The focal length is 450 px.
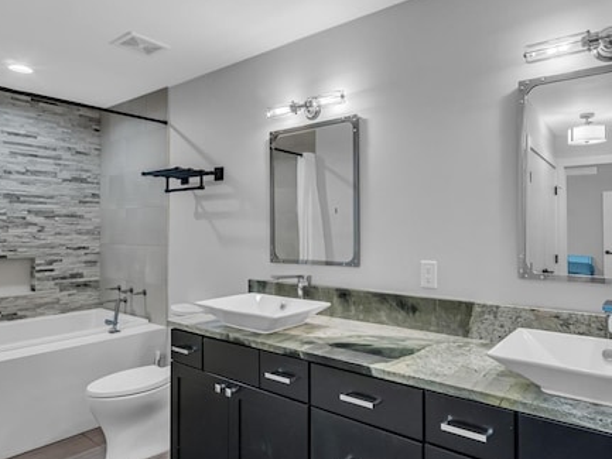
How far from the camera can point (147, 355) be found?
347cm

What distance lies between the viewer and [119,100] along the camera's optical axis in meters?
3.90

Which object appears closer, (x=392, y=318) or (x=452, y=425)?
(x=452, y=425)

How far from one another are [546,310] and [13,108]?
406 cm

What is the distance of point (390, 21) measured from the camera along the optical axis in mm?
2181

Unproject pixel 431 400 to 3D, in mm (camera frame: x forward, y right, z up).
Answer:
(1386, 397, -537)

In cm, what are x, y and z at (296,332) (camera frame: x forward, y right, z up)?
(205, -4, -47)

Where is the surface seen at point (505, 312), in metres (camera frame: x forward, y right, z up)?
(1.77, 0.81, -0.34)

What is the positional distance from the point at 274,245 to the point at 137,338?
144 centimetres

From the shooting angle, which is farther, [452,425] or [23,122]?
[23,122]

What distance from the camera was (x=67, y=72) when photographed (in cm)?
320

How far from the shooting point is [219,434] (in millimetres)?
2104

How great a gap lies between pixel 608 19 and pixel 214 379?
2.21 m

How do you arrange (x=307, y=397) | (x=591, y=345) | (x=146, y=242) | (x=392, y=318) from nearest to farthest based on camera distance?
(x=591, y=345), (x=307, y=397), (x=392, y=318), (x=146, y=242)

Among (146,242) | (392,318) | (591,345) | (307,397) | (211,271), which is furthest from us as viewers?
(146,242)

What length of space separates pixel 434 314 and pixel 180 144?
91.2 inches

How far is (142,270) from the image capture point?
3788 mm

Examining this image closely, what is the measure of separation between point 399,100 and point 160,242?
226 centimetres

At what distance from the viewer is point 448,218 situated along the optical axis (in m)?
1.98

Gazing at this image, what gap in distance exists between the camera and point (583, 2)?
1.63m

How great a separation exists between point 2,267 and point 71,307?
24.7 inches

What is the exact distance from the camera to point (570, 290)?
1.66 metres

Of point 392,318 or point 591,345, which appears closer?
point 591,345
